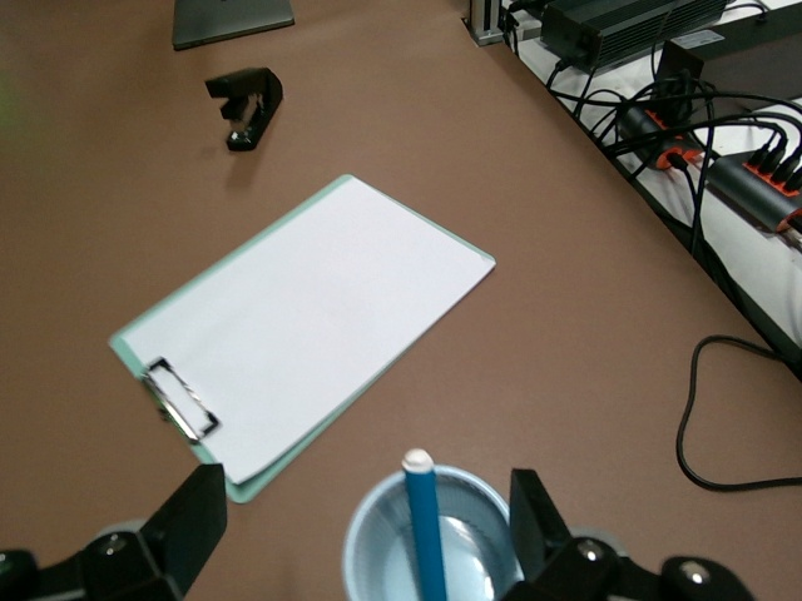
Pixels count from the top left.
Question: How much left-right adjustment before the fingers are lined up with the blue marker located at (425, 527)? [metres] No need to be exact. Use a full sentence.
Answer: For the fingers to line up with the blue marker located at (425, 527), the hand should shift 0.02 m right.

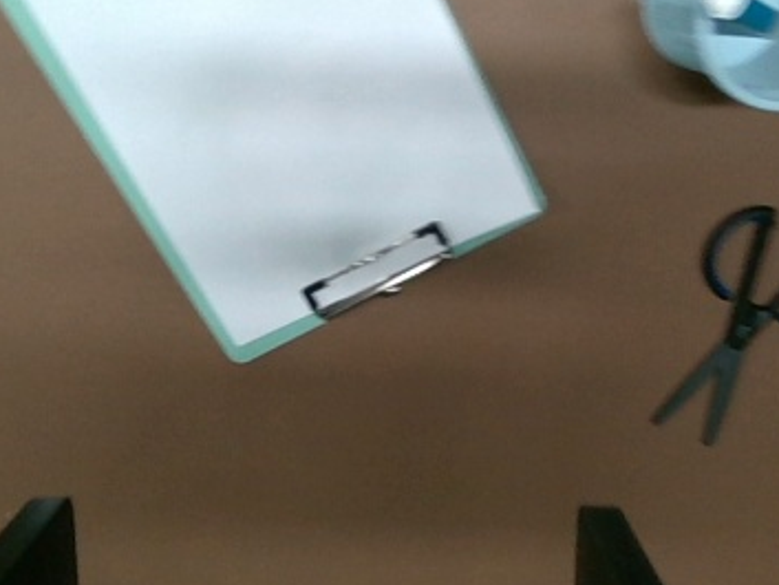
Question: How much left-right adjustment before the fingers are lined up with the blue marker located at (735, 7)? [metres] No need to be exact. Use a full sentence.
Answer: For the fingers to line up with the blue marker located at (735, 7), the hand should shift 0.18 m right.

